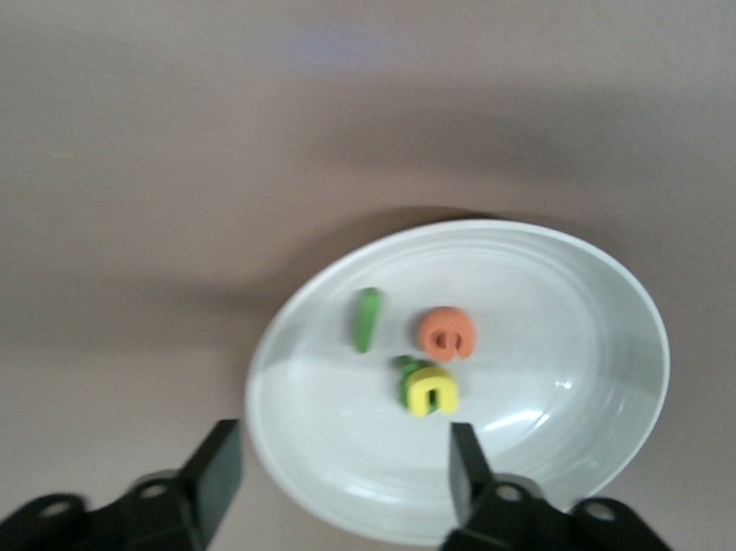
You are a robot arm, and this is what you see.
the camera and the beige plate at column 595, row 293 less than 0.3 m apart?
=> yes
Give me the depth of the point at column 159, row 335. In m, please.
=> approximately 0.234 m
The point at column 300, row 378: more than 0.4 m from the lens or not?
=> no
